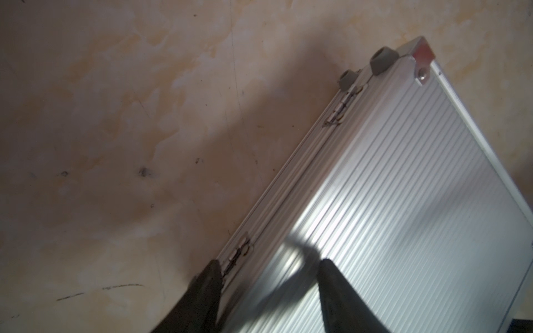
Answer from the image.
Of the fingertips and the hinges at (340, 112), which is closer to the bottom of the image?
the fingertips

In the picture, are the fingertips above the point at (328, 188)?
no

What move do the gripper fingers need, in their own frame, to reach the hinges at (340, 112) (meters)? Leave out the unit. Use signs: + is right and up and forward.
+0.045, +0.063, +0.054

